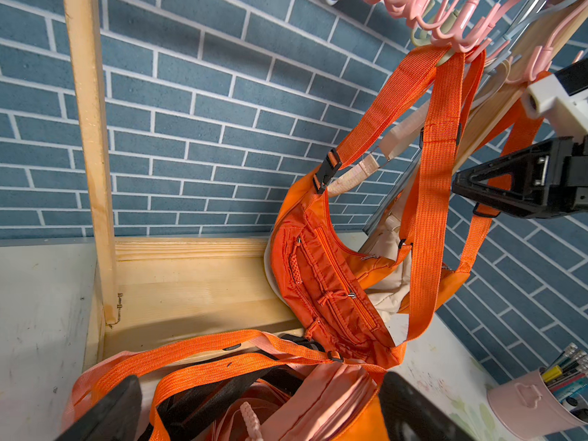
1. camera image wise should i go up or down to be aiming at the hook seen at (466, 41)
up
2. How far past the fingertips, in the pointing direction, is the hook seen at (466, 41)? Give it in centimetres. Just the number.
27.3
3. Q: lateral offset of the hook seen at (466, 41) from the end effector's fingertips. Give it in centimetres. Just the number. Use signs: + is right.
+22.7
